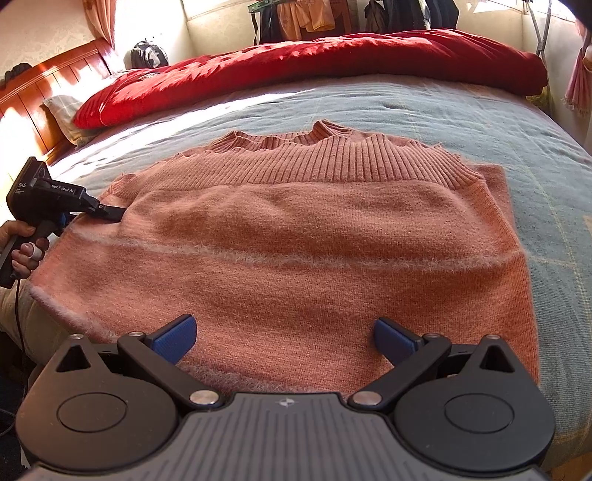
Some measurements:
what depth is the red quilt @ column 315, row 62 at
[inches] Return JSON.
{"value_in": 24.1}
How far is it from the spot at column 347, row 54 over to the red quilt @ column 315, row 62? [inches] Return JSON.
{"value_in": 3.6}
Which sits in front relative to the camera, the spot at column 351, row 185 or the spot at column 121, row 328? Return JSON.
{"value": "spot at column 121, row 328"}
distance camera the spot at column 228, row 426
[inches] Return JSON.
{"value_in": 1.9}
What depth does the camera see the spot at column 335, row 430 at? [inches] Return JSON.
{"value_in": 1.9}
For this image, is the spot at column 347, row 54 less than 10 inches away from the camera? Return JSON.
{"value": false}
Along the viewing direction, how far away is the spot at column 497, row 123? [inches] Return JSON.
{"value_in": 13.5}
